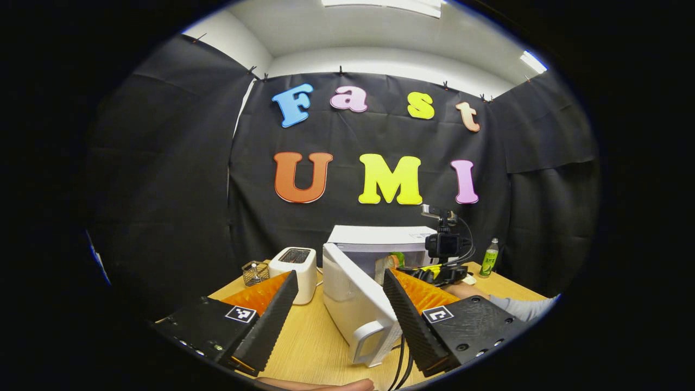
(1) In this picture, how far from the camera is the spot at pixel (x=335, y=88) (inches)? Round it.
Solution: Approx. 35 in.
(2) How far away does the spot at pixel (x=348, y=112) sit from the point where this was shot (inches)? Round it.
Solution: Approx. 36 in.
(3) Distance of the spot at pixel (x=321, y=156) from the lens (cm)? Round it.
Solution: Approx. 89 cm.
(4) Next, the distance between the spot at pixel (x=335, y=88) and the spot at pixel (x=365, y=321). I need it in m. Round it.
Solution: Approx. 1.23 m.
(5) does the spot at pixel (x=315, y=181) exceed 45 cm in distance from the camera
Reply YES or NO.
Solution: YES.
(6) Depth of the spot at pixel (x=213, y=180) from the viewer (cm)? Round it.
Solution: Approx. 72 cm.
